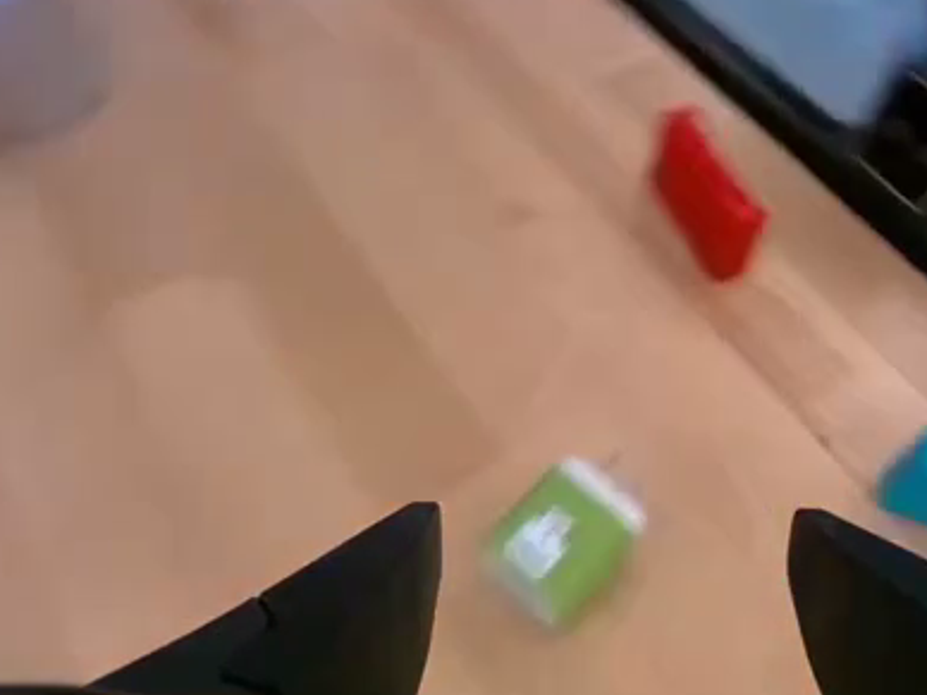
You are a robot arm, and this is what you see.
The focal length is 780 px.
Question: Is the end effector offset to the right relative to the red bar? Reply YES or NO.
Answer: NO

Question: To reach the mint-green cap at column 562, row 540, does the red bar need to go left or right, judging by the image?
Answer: left

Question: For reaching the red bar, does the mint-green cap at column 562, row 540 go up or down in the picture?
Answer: up

